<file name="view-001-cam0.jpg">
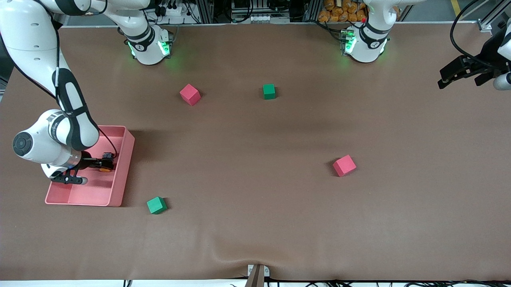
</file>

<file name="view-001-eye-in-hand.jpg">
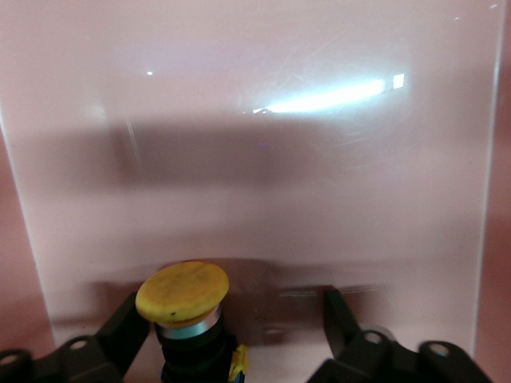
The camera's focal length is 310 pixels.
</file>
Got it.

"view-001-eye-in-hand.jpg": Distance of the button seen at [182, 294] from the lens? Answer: Approximately 126 millimeters
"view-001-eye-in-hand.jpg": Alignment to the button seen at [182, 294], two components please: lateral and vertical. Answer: Left 20 millimeters / up 23 millimeters
